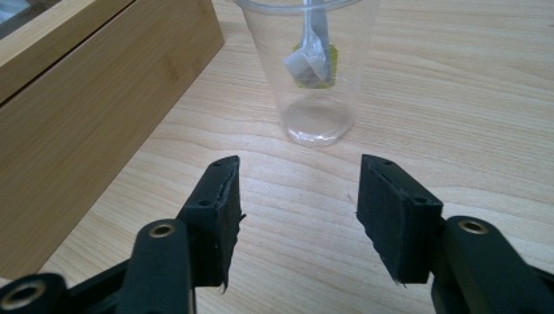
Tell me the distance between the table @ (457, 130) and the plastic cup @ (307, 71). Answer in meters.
That's roughly 0.107 m.
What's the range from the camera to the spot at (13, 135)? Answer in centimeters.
The camera is 13.4 cm from the spot at (13, 135).
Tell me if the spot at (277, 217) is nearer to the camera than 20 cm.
yes
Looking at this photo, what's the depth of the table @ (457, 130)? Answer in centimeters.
Depth: 17.2 cm.
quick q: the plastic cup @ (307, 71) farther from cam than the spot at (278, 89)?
no
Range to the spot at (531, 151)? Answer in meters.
That's 0.157 m.
